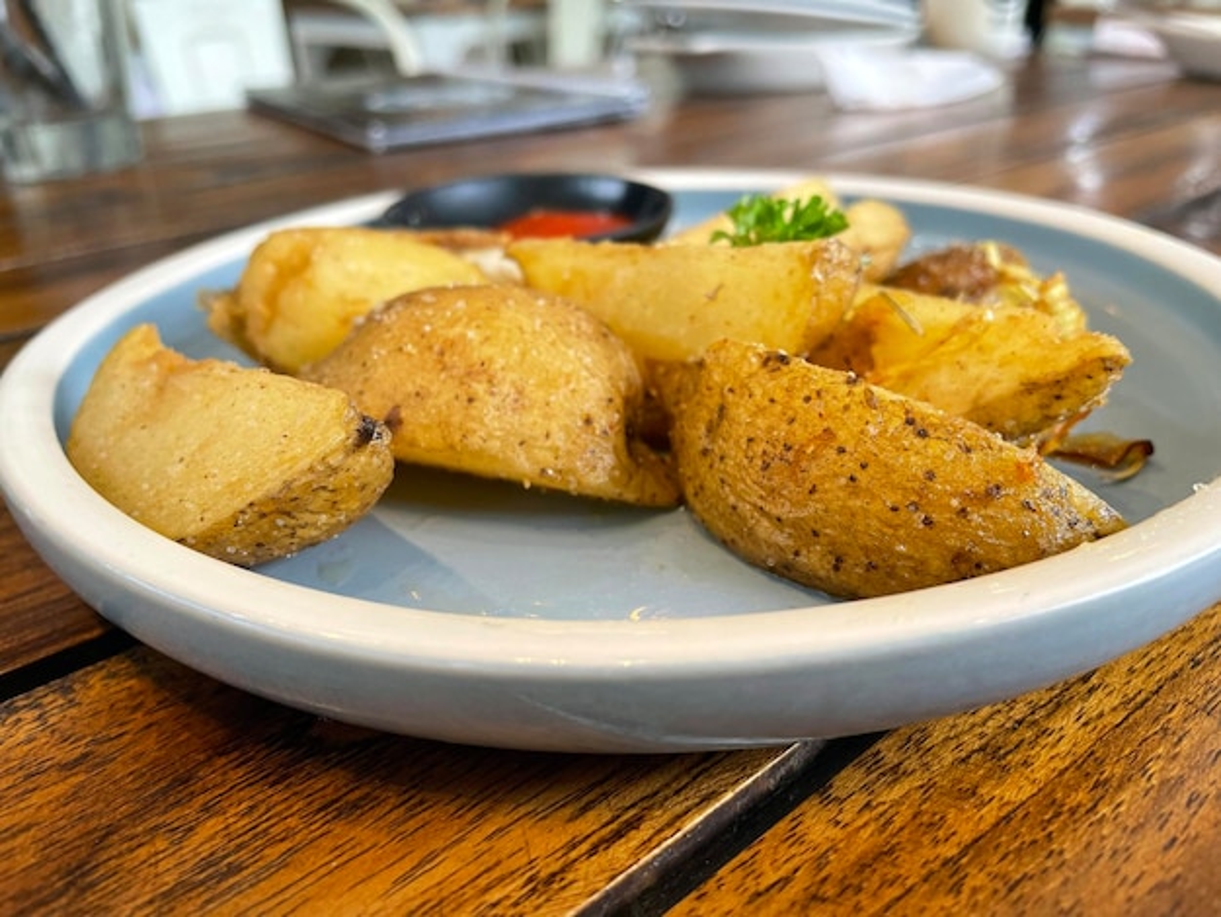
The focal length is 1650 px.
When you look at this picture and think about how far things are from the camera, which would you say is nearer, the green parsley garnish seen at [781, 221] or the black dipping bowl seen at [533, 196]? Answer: It looks like the green parsley garnish is nearer.
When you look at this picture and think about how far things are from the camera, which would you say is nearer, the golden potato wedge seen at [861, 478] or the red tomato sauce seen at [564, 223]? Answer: It looks like the golden potato wedge is nearer.
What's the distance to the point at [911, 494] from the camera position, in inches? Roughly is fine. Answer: Estimated at 11 in.
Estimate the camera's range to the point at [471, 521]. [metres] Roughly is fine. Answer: About 0.30 m from the camera.
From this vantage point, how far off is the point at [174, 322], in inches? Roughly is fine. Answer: Its depth is about 14 in.
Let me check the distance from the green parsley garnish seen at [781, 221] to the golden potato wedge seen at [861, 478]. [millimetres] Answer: About 80 mm apart.
